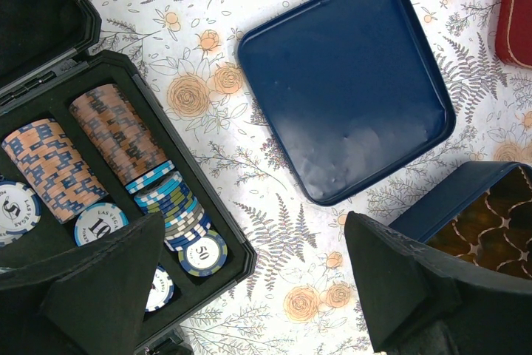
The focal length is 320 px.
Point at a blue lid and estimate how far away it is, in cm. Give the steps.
Position in the image: (338, 62)
Edge pixels: (271, 127), (429, 48)
Span in the image = √((429 − 271)² + (127 − 48)²) = 177 px
Actual span ≈ 18.9 cm
Distance from the camera = focal length × actual span / span in the image = 320 × 18.9 / 177 = 34.2 cm
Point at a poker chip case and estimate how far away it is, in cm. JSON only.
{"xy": [27, 66], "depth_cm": 23.0}
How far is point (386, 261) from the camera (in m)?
0.102
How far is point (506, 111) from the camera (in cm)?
36.1
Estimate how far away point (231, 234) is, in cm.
26.2
